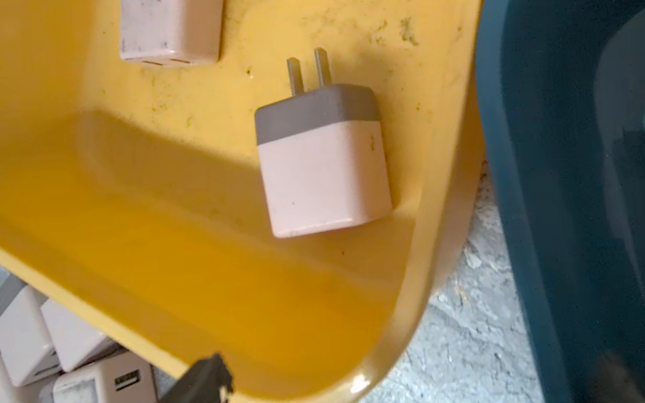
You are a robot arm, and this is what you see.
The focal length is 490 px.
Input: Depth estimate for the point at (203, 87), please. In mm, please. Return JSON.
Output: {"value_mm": 240}
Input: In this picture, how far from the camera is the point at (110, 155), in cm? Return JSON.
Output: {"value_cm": 28.2}
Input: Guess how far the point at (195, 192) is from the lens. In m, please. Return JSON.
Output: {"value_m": 0.247}
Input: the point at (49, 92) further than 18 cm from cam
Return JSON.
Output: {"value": true}
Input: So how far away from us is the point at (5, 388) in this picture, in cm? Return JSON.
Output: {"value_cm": 29.9}
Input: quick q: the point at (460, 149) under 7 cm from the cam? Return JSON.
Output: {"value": false}
